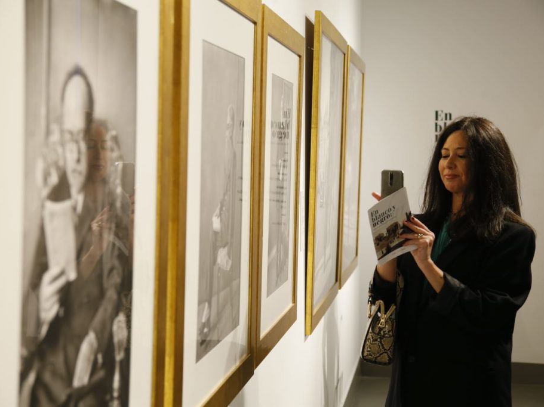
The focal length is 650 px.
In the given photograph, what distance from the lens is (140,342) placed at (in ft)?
3.87

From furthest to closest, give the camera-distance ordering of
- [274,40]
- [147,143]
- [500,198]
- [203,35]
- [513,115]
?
[513,115] → [500,198] → [274,40] → [203,35] → [147,143]

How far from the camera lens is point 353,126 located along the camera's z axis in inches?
180

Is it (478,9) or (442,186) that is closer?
(442,186)

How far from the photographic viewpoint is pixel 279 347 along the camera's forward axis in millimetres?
2588

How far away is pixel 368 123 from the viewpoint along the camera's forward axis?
614 cm

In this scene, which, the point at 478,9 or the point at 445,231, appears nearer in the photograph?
the point at 445,231

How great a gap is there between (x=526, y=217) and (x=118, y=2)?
5618mm

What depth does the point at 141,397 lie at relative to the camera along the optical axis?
1.20m

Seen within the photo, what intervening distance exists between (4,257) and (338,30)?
367 cm

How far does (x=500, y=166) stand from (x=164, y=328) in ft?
6.54

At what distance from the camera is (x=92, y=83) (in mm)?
954

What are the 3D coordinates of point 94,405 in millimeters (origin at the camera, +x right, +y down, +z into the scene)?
(-274, 312, 1005)

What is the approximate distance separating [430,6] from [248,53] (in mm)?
4721

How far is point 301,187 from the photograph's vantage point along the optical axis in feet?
9.46

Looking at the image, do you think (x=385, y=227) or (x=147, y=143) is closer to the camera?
(x=147, y=143)

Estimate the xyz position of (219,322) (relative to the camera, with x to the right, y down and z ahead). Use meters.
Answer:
(-0.13, 0.30, 1.65)

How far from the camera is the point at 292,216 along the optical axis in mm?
2588

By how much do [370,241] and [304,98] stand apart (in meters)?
3.53

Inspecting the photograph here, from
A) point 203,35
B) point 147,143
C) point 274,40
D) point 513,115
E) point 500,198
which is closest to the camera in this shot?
point 147,143

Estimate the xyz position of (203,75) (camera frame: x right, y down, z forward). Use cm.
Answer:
(-15, -28, 145)

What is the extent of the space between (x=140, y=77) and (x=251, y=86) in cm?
74

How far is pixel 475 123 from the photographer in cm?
290
